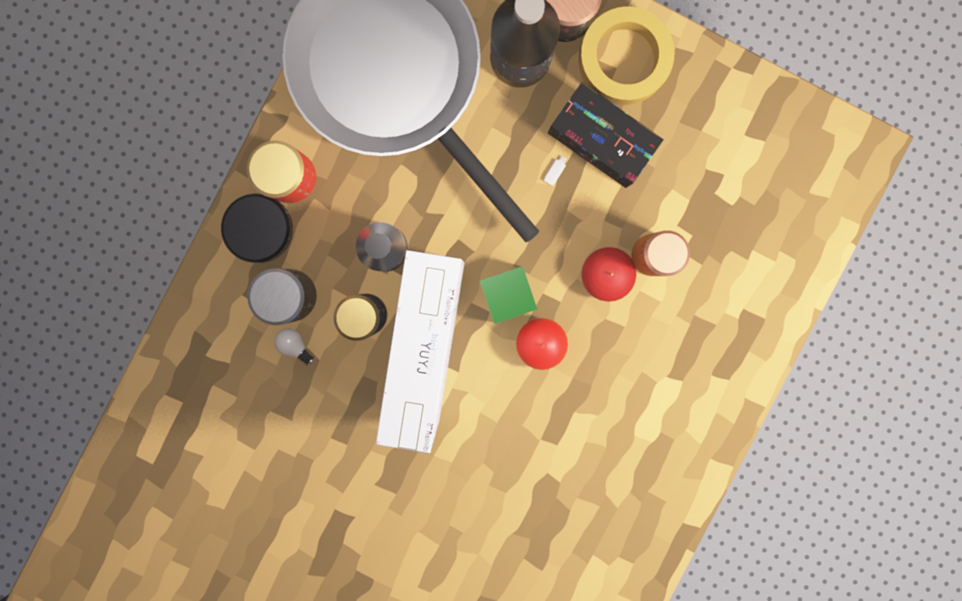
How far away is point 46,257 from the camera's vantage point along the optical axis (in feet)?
7.757

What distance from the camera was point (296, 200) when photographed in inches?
61.99

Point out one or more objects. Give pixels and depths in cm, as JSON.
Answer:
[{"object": "can", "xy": [281, 296], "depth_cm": 147.7}]

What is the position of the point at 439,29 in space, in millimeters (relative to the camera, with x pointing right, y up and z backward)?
(-52, 337, -1590)

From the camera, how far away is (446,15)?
62.34 inches

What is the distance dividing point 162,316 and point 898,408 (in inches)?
55.69

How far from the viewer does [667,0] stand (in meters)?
2.357

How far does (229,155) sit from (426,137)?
35.24 inches

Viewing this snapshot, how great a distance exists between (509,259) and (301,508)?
0.408 meters

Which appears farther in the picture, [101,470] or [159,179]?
[159,179]

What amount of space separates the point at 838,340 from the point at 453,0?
3.791ft

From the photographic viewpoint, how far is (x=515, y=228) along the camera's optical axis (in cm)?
153.2

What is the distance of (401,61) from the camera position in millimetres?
1590

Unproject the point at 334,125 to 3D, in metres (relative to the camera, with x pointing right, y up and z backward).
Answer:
(-0.182, 0.217, -1.579)

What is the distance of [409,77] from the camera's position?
62.62 inches

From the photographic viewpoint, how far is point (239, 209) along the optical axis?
1562 mm

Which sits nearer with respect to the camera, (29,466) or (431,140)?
(431,140)

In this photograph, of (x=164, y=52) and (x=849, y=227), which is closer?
(x=849, y=227)
